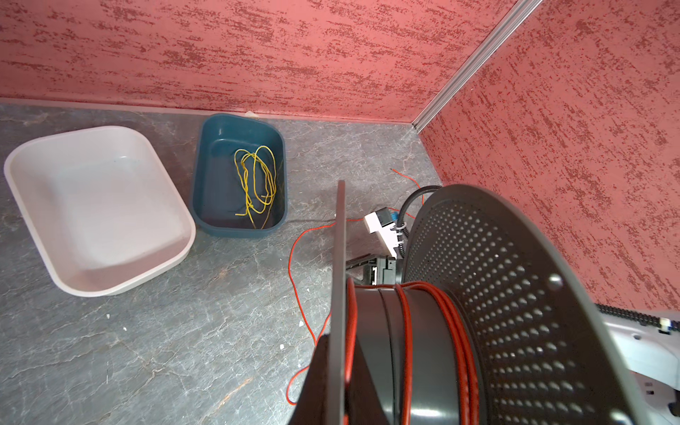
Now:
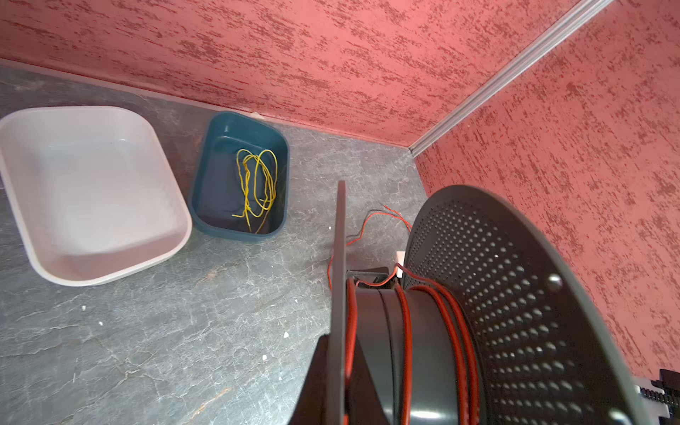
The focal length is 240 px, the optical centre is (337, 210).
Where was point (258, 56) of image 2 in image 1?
[240, 53]
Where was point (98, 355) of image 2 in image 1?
[126, 357]
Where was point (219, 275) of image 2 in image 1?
[230, 273]
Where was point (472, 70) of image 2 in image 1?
[468, 28]
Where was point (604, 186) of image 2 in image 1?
[629, 129]
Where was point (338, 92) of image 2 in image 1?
[328, 77]
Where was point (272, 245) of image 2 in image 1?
[279, 239]
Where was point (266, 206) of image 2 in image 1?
[267, 202]
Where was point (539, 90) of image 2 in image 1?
[545, 35]
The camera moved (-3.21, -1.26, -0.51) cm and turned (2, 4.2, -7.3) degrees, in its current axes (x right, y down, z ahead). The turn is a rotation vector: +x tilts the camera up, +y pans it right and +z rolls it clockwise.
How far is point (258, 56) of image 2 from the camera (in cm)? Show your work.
Match in image 1: (240, 53)
Lens distortion: small, but non-square pixels can throw off triangulation
Depth ≈ 48.8 cm
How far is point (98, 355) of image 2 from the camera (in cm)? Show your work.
Match in image 1: (126, 357)
Lens distortion: small, but non-square pixels can throw off triangulation
Depth ≈ 31.3 cm
